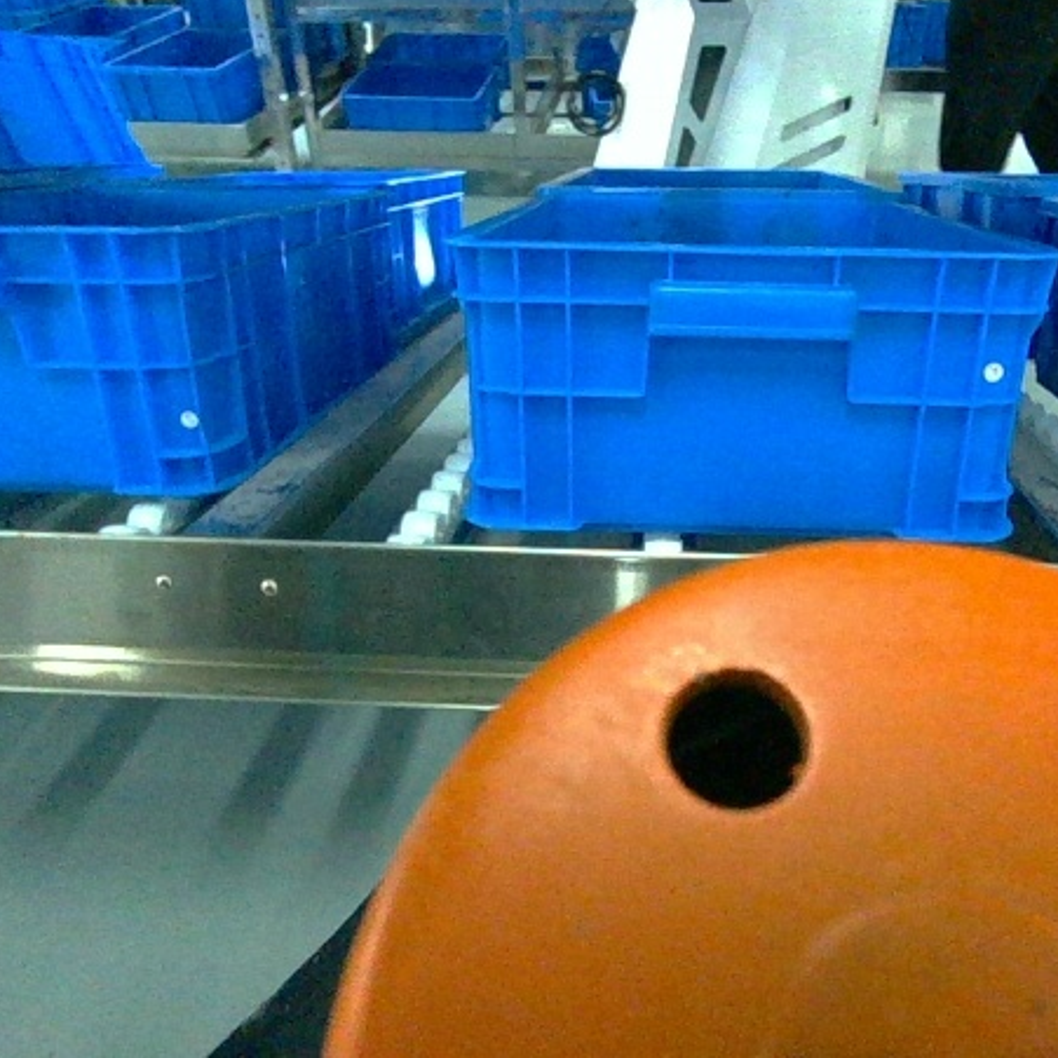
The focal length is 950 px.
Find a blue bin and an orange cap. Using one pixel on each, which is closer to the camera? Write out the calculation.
Blue bin: at (702, 360), depth ≈ 49.7 cm
Orange cap: at (873, 798), depth ≈ 6.7 cm
Compare the depths: 6.7 < 49.7
Answer: orange cap
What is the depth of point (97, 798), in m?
0.860
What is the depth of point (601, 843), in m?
0.067
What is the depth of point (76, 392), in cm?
55.4
